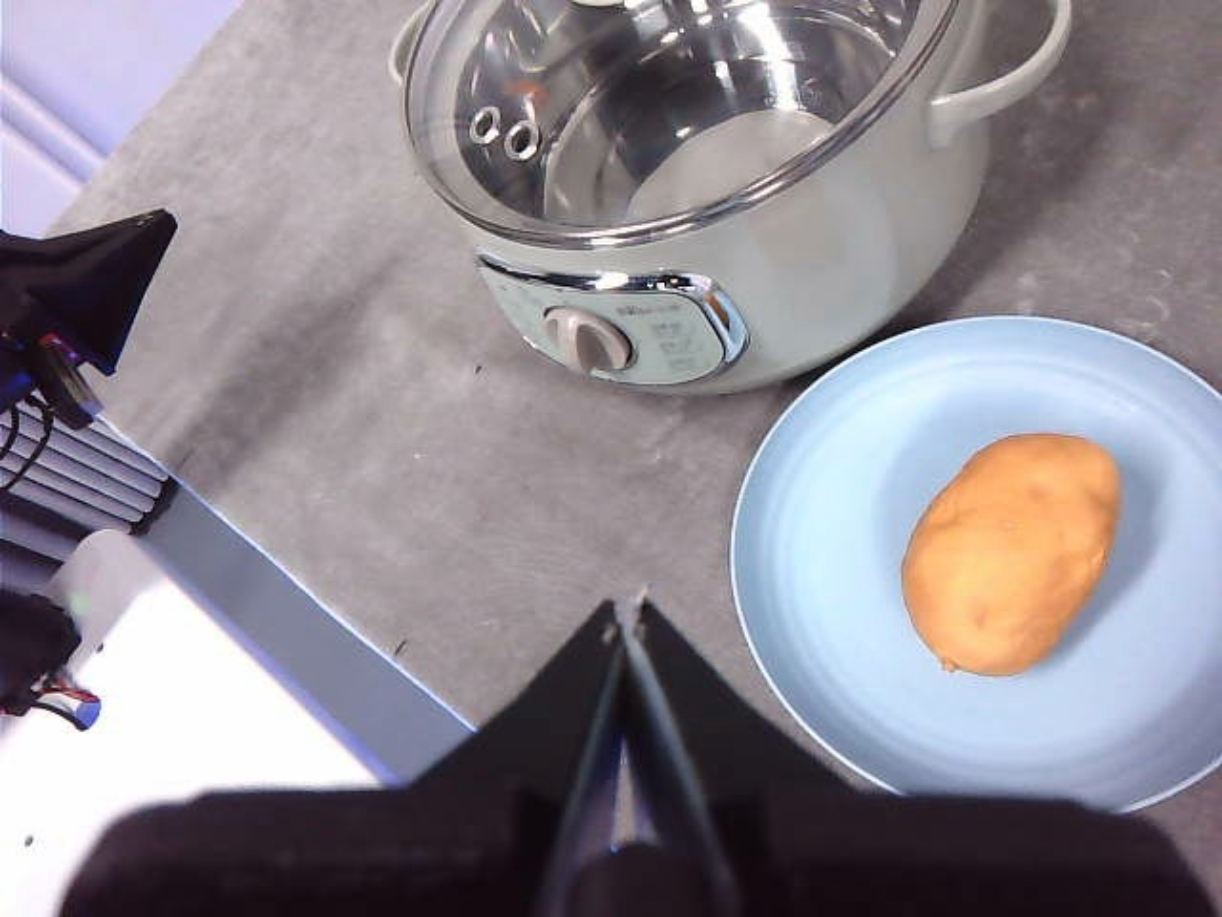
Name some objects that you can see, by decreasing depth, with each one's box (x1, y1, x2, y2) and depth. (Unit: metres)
1. white electric cooking pot: [390, 0, 1071, 394]; 0.471 m
2. glass pot lid: [405, 0, 959, 246]; 0.452 m
3. blue plate: [731, 317, 1222, 810]; 0.308 m

